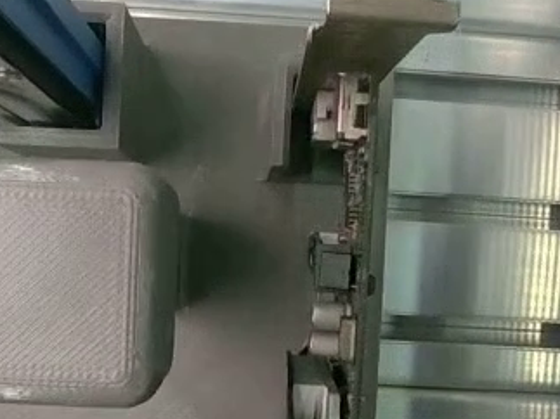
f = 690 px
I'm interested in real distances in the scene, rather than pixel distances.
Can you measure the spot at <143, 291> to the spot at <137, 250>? Approx. 0.2 inches
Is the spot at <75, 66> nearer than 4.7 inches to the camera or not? Nope
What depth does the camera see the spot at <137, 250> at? Approx. 3.0 inches
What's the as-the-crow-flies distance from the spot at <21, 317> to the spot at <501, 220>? Approx. 7.3 inches
